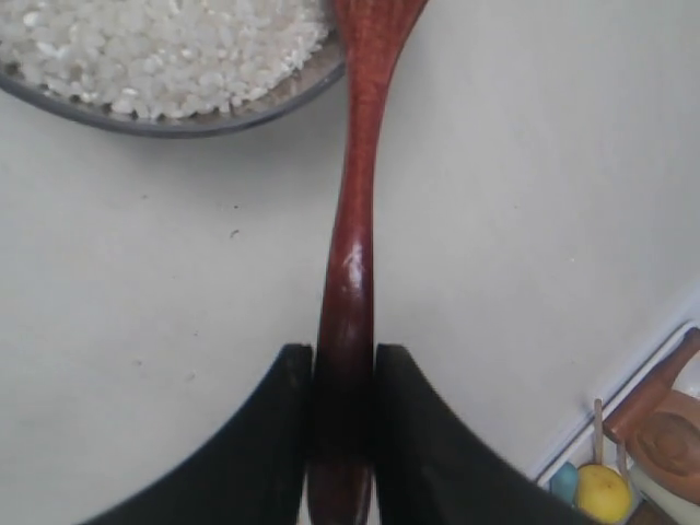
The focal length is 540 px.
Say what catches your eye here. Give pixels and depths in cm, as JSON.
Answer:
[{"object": "bowl", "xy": [164, 123], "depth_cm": 13.8}, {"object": "rice", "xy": [164, 43], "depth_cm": 13.3}, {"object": "spoon", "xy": [353, 218], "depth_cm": 11.9}]

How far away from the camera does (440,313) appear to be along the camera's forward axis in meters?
0.348

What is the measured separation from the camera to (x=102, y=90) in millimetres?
129

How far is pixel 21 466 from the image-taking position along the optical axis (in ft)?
0.769

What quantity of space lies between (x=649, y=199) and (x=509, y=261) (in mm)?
149

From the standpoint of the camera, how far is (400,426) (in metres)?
0.084

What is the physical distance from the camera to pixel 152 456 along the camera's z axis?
272mm

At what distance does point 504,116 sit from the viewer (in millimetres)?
297

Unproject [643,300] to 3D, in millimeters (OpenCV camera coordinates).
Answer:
(276, 56, 508)

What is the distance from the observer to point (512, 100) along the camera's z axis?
29.4cm

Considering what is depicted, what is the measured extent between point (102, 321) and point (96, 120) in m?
0.122

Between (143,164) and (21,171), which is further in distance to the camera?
(143,164)

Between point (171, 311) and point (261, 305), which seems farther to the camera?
point (261, 305)

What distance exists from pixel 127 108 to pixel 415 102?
157 mm

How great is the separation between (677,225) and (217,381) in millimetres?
414

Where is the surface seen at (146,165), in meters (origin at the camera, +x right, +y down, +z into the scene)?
(-0.076, -0.028, 0.205)

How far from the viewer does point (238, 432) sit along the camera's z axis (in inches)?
3.16

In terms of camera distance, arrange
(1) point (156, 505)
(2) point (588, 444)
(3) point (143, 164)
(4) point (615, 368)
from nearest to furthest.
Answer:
(1) point (156, 505) → (3) point (143, 164) → (4) point (615, 368) → (2) point (588, 444)
